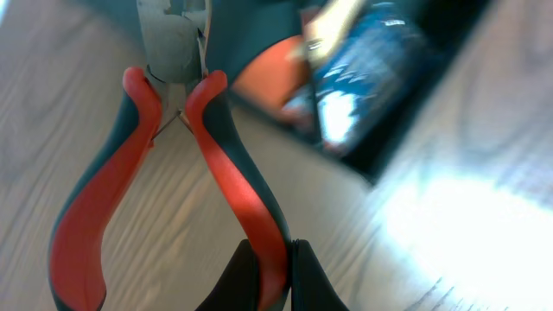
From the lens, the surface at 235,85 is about 0.300 m away.
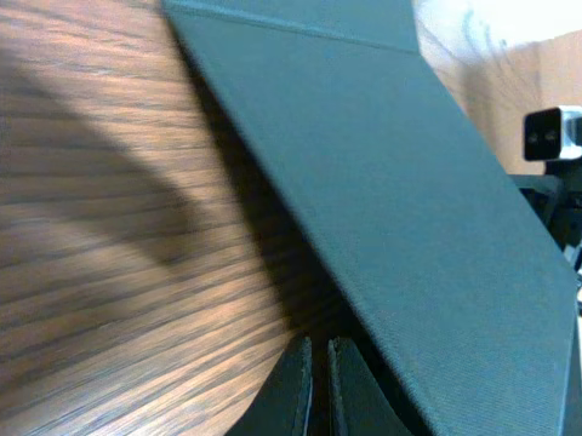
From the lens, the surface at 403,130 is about 0.176 m away.
